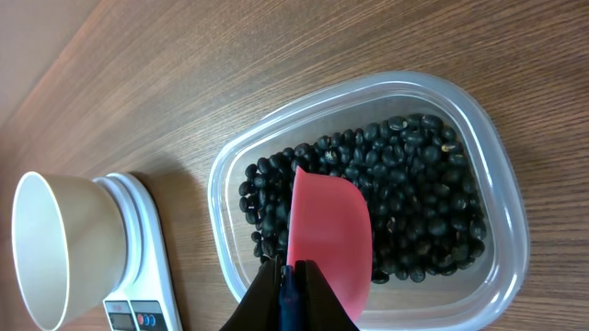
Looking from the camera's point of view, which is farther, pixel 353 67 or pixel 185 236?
pixel 185 236

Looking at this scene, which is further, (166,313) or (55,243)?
(55,243)

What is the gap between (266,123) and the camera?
165 mm

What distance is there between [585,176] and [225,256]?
20.0 centimetres

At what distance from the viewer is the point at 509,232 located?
10.5cm

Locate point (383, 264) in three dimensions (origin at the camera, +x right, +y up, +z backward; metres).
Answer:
(0.051, -0.056, -0.166)

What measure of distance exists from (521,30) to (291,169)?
0.15 metres

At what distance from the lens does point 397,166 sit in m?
0.17

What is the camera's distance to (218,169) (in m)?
0.19

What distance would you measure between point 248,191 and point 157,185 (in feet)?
0.66

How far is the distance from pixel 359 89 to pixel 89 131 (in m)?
0.47

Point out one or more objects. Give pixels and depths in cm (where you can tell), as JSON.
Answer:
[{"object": "pink scoop", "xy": [332, 229]}, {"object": "tub", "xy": [513, 229], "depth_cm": 10.5}]

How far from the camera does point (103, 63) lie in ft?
1.38

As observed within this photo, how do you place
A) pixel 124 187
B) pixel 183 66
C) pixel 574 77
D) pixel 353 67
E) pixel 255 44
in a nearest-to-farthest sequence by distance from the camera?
pixel 574 77
pixel 353 67
pixel 255 44
pixel 183 66
pixel 124 187

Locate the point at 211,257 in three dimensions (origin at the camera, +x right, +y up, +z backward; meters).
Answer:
(-0.083, -0.096, -0.308)

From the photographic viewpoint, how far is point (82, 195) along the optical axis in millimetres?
304

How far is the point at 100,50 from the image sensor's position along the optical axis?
1.388 feet

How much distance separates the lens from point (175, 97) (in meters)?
0.33
